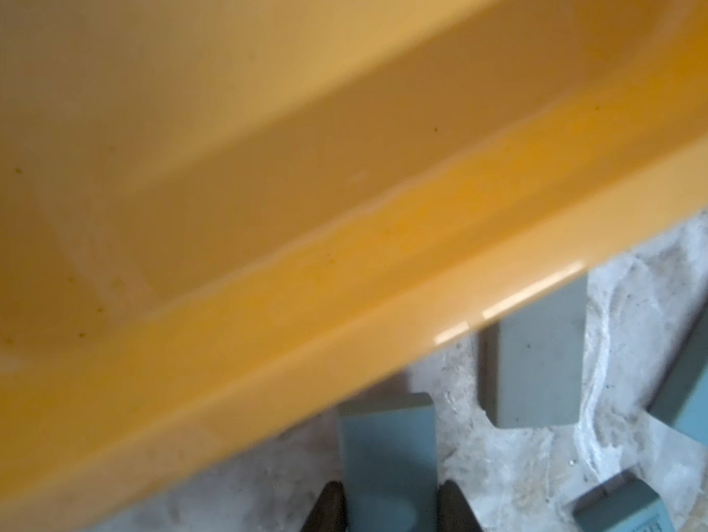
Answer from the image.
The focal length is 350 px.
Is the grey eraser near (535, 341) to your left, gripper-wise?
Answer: nope
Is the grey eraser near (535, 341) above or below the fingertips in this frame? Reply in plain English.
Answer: The grey eraser near (535, 341) appears above the fingertips in the frame.
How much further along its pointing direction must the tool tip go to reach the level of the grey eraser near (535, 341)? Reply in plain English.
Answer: The gripper's remaining advance to be level with the grey eraser near (535, 341) is 0.6 in.
